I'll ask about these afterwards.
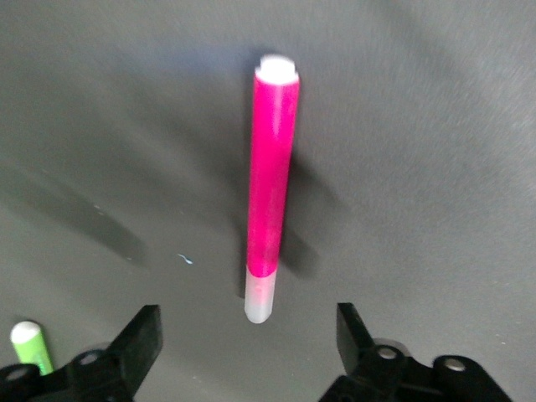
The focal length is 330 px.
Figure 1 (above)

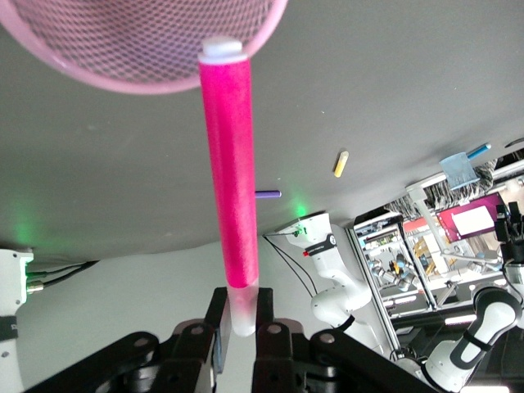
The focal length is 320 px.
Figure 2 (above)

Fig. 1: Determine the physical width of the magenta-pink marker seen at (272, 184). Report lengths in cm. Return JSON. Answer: {"estimate_cm": 1.5}
